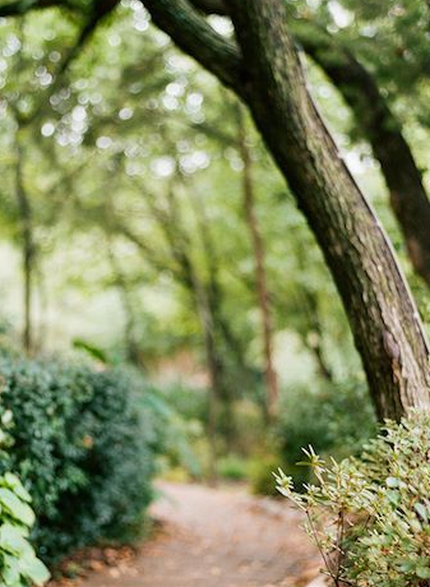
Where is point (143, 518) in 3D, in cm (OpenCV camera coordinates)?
(-72, 228, 877)

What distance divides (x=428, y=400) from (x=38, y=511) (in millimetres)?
2923

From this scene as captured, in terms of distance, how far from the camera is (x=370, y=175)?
17.5 metres

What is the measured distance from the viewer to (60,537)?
6595 mm

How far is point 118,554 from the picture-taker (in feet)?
25.5

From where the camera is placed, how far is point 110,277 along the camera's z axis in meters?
19.4

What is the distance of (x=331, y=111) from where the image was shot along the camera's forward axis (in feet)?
46.7

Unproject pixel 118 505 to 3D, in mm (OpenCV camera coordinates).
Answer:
(-878, 1925, 7837)

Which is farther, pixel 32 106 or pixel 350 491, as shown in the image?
pixel 32 106

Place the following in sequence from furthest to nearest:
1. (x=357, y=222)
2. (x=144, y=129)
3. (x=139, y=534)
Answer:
1. (x=144, y=129)
2. (x=139, y=534)
3. (x=357, y=222)

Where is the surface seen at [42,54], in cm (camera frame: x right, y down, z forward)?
(-230, -318, 1198)

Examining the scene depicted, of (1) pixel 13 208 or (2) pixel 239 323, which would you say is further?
(2) pixel 239 323

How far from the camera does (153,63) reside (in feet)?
39.9

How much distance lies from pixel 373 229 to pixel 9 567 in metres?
2.85

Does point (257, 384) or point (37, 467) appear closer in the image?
point (37, 467)

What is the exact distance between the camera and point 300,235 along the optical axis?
1653 centimetres

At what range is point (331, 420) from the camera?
8833 millimetres

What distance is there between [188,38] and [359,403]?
11.2 feet

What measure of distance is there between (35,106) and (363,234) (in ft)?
22.5

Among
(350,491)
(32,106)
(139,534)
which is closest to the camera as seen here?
(350,491)

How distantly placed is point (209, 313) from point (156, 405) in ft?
33.7

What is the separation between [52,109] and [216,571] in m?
6.42

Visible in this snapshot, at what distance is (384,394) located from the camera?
5.04 meters
